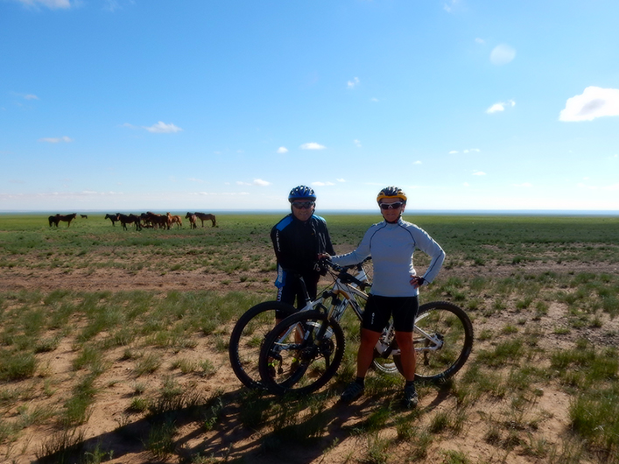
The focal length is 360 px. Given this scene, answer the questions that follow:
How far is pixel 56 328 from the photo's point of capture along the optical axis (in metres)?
6.02

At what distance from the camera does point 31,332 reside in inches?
220

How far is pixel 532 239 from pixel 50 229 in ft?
172

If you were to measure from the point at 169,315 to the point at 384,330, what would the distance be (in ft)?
15.1

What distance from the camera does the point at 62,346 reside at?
518cm

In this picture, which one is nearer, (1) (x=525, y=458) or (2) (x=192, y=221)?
(1) (x=525, y=458)

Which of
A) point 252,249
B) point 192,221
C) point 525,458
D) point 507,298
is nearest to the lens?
point 525,458

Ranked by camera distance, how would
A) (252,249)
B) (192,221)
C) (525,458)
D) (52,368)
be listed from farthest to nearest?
(192,221), (252,249), (52,368), (525,458)

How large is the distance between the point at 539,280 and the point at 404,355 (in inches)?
410

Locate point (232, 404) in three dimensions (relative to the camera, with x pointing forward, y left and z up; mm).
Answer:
(3728, 815, -1821)

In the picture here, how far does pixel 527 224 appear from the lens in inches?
2368

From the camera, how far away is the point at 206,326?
6128 mm

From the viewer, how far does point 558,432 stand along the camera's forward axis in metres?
3.37

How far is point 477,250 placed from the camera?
866 inches

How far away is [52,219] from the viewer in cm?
5012

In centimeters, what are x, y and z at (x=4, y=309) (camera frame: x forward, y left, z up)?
(715, 632, -161)

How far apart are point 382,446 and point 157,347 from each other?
12.1 ft

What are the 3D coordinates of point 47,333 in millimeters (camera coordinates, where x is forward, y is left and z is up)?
(5685, 4300, -1678)

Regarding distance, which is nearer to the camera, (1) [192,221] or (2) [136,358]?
(2) [136,358]

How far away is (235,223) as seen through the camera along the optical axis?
64592 mm

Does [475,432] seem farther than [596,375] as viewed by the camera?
No

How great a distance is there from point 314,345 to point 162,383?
6.14 feet

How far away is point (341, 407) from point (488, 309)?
18.8ft
